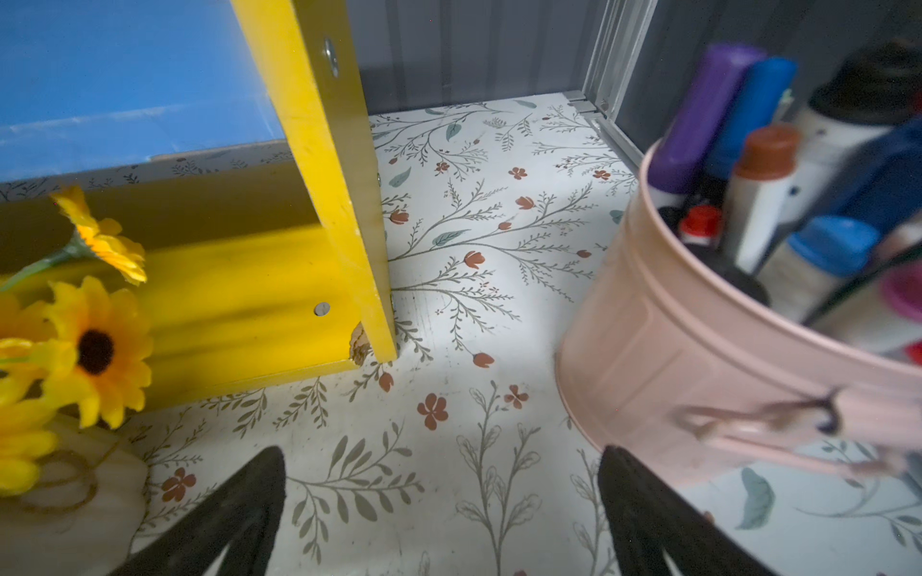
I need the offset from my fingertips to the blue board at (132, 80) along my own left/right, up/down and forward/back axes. 8.2 cm left, 9.4 cm up and 3.3 cm forward
